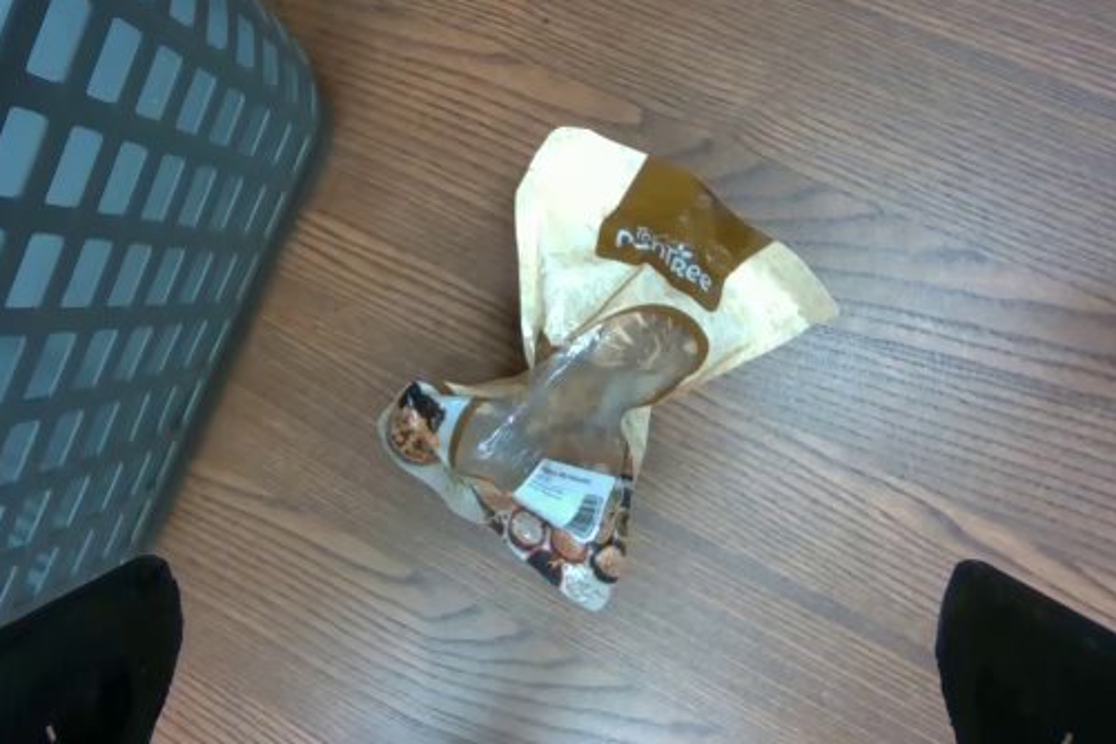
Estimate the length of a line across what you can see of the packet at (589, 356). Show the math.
True size ≈ 19.2 cm
Endpoints: (466, 516), (714, 195)
Size in pixels = √((714 − 466)² + (516 − 195)²) = 406 px
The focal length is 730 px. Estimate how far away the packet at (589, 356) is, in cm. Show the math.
Distance = focal length × true size ÷ size in pixels = 730 × 19.2 ÷ 406 = 34.5 cm
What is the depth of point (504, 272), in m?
0.398
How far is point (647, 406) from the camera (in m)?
0.356
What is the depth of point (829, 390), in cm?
37.2
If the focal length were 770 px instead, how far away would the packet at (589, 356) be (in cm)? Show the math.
Distance = focal length × true size ÷ size in pixels = 770 × 19.2 ÷ 406 = 36.4 cm
